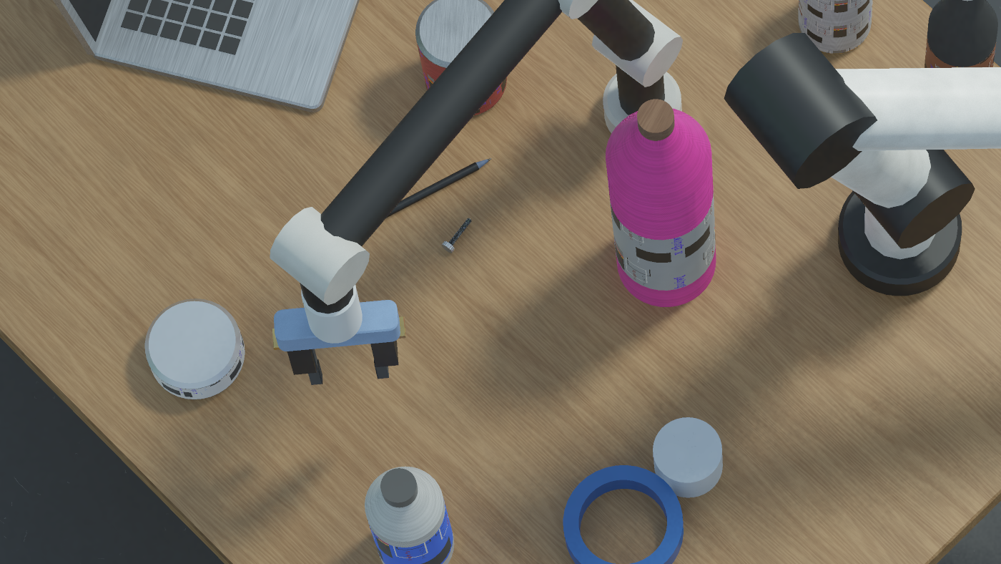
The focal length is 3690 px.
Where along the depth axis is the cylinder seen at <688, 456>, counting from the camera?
10.4 ft.
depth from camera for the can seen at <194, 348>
10.6 ft.
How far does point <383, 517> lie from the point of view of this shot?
10.1 ft.
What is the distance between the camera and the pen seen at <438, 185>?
10.8 ft.
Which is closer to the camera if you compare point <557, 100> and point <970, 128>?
Point <970, 128>.
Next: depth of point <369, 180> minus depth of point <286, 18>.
-1.6 ft.
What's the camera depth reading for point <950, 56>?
10.4 ft.
